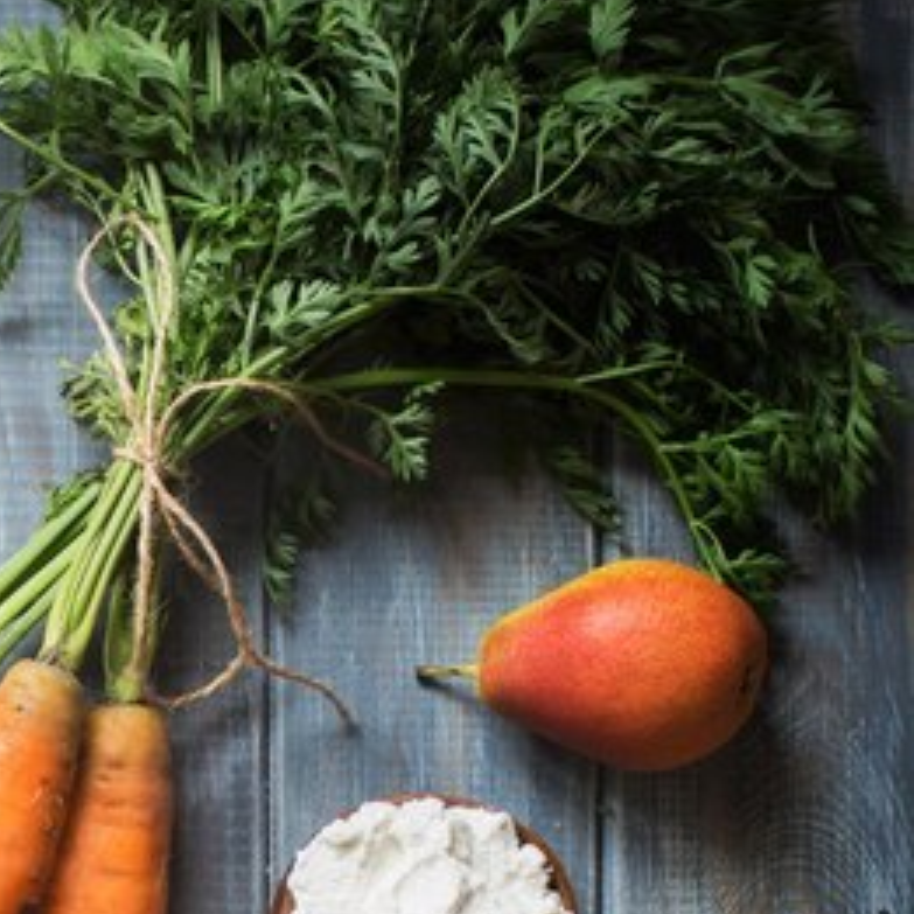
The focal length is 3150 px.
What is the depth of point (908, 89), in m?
0.963
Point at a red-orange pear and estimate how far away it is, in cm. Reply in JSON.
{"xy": [628, 663], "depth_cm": 90.2}
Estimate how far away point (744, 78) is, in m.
0.909
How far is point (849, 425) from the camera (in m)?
0.926
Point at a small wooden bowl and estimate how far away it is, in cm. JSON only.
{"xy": [400, 800], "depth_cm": 91.8}
